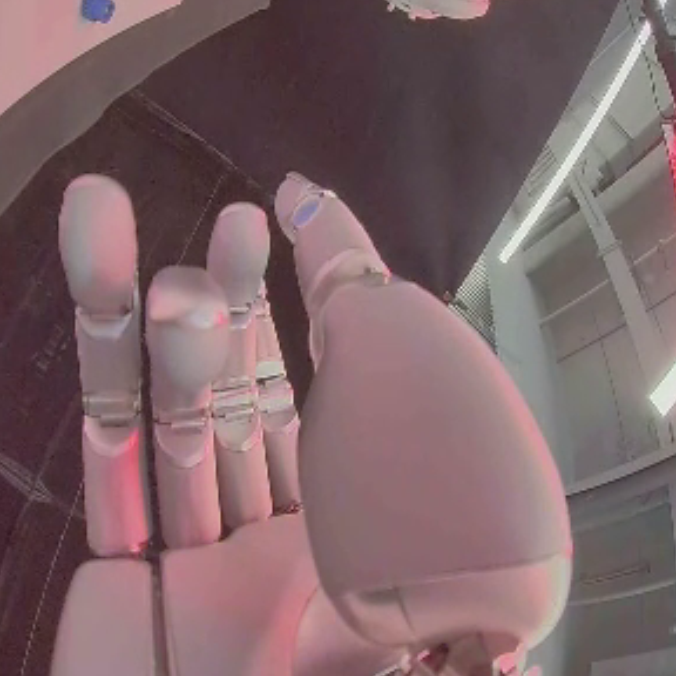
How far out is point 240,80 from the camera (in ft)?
2.468

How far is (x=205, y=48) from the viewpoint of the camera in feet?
2.201

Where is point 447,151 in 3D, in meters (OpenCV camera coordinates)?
(0.401, -0.538, 1.035)

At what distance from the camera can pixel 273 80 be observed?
0.780m

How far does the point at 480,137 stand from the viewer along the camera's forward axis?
102.8 centimetres

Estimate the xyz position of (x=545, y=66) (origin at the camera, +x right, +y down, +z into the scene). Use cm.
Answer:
(82.2, -83.3, 90.3)

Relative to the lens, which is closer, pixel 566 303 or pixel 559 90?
pixel 559 90

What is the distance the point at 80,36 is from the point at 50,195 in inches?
26.60

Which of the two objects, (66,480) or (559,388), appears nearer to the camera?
(66,480)

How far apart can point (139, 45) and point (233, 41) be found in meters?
0.584

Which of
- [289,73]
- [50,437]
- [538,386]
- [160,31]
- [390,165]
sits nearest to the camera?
[160,31]

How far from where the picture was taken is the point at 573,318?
96.77 inches

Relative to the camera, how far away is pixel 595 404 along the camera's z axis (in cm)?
210.3

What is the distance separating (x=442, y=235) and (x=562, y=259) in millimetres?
2213

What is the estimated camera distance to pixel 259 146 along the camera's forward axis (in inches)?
34.39

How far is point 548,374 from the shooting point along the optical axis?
2.348 metres

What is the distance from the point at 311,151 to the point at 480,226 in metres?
0.769

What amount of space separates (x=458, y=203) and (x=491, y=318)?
94.6 centimetres

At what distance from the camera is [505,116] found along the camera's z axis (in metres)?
0.995

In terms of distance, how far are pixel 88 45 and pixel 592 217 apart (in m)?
3.357

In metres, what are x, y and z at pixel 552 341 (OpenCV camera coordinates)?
(2.011, 0.043, 2.586)

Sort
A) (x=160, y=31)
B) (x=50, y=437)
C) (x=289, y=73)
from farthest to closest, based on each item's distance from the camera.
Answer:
(x=289, y=73)
(x=50, y=437)
(x=160, y=31)
